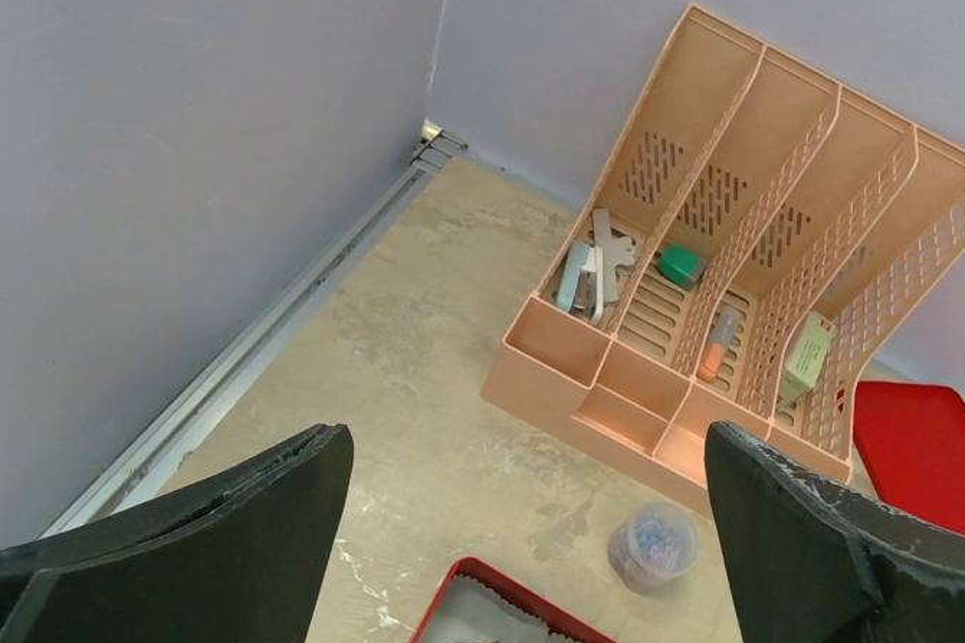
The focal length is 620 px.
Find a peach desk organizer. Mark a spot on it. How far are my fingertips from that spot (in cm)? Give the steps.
Where the fingertips would meet: pixel (526, 437), depth: about 14.8 cm
Peach desk organizer: pixel (767, 171), depth: about 65.5 cm
Forward = object depth - fingertip depth = 65.5 - 14.8 = 50.7 cm
Right of the fingertips: about 22.9 cm
Down from the fingertips: about -19.6 cm
Distance = sqrt(forward^2 + right^2 + down^2) = sqrt(50.7^2 + 22.9^2 + (-19.6)^2) = 59.0 cm
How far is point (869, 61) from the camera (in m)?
0.570
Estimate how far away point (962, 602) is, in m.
0.055
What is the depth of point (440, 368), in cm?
57.9
